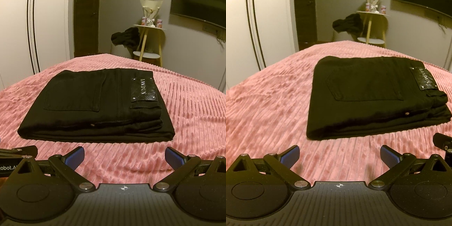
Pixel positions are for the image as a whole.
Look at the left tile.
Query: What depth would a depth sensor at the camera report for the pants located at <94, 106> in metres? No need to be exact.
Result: Around 0.26 meters
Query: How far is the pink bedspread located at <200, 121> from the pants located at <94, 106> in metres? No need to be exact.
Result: Around 0.26 meters
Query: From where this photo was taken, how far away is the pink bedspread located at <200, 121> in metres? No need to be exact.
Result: Around 0.27 meters
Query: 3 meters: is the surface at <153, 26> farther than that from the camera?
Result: No
